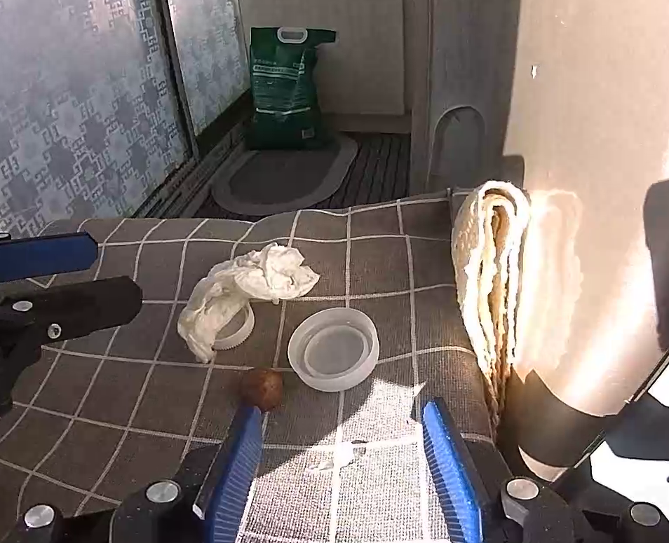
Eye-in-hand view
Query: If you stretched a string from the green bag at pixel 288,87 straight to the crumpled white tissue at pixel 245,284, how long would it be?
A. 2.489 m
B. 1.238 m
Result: B.
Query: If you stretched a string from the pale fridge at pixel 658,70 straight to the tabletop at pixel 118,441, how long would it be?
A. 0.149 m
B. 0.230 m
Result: B.
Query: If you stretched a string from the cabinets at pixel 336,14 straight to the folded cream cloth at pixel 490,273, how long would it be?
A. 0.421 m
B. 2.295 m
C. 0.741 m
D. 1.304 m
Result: D.
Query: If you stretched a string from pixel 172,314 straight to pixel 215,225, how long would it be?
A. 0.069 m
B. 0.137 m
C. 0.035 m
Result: A.
